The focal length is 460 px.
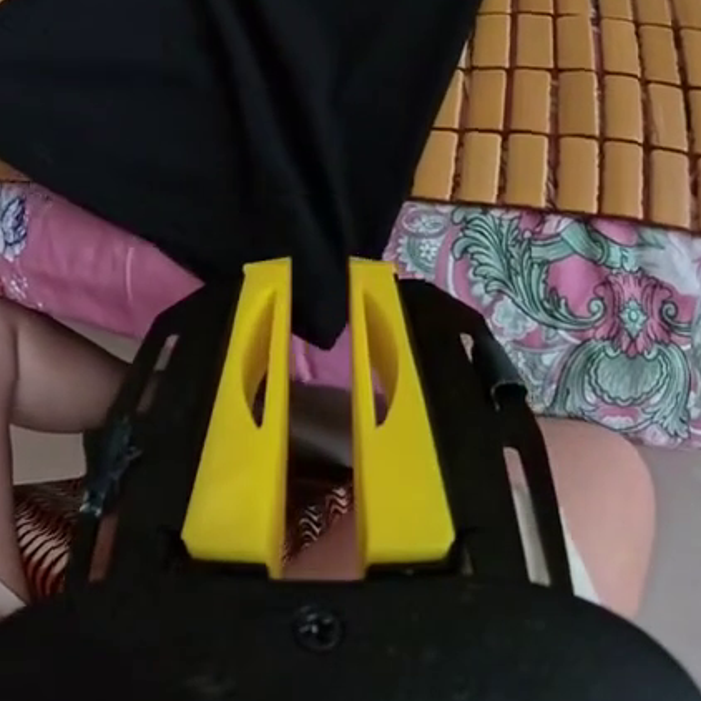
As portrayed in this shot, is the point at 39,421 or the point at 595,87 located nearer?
the point at 595,87

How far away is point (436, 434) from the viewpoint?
0.078m

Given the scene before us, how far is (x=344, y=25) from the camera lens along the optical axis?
0.768 ft

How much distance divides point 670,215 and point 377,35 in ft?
0.621

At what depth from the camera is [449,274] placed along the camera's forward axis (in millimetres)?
224

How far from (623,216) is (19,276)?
470mm

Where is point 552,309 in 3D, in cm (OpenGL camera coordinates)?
(9.6, 1.7, -21.0)

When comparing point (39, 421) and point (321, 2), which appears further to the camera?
point (39, 421)

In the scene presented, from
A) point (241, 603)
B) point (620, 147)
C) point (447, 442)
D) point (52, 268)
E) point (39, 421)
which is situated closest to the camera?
point (241, 603)

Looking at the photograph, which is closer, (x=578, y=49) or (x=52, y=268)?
(x=578, y=49)

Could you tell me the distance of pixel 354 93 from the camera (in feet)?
0.765

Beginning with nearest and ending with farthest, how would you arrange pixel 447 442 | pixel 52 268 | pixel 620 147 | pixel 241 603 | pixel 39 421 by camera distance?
pixel 241 603, pixel 447 442, pixel 620 147, pixel 52 268, pixel 39 421

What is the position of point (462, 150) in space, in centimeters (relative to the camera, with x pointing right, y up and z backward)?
(5.9, 10.1, -22.0)

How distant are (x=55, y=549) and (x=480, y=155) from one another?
43.1 cm

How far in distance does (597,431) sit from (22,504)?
0.485 m

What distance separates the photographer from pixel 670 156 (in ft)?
0.609

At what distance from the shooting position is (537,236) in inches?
8.30

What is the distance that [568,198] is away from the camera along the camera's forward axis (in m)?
0.202

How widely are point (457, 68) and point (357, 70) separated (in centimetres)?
5.8

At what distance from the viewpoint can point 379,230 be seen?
0.230 metres

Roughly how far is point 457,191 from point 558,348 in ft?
0.301

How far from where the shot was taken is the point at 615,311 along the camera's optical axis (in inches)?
7.86

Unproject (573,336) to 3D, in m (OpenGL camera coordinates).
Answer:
(0.106, 0.004, -0.208)
